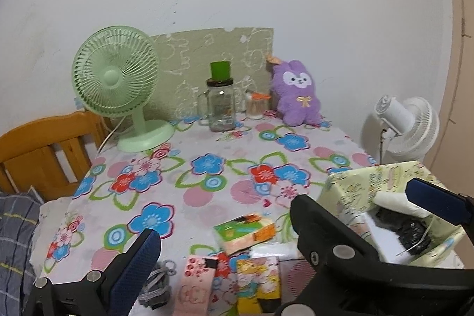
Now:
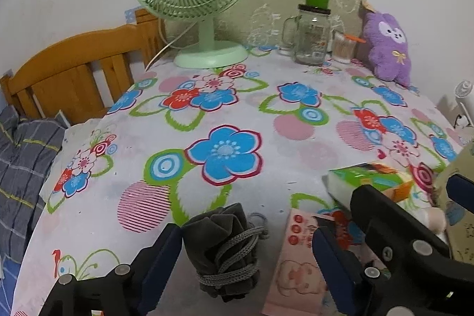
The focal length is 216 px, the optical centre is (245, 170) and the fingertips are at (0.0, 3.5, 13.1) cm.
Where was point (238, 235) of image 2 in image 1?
[152, 271]
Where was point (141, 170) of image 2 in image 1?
[102, 240]
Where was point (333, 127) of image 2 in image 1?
[229, 189]
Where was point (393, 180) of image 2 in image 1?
[254, 227]
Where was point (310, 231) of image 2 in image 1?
[199, 267]
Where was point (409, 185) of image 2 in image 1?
[270, 227]
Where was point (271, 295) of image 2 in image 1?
[176, 305]
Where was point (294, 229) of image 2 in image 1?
[189, 267]
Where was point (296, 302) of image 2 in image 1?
[191, 308]
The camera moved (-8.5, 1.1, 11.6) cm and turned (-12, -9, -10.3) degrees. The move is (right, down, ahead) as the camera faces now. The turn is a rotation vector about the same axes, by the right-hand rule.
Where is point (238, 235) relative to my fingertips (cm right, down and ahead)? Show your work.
Same point in image 1: (152, 271)
Lens distortion: too large to triangulate
Estimated depth ~ 12.1 cm
Right of the camera ~ -0.4 cm
Down from the camera ~ 3.8 cm
Offset = (right, down, depth) - fingertips = (-0.4, 3.8, 12.1) - (0.0, 3.5, 13.1) = (-0.4, 0.3, -1.0) cm
Between the fingers? yes
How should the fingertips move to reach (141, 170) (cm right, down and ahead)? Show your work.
Same point in image 1: (102, 240)
Lens distortion: too large to triangulate
Estimated depth ~ 21.3 cm
Right of the camera ~ -11.2 cm
Down from the camera ~ 0.1 cm
Offset = (right, down, depth) - fingertips = (-11.2, 0.1, 21.3) - (0.0, 3.5, 13.1) = (-11.2, -3.4, 8.2) cm
Between the fingers? no
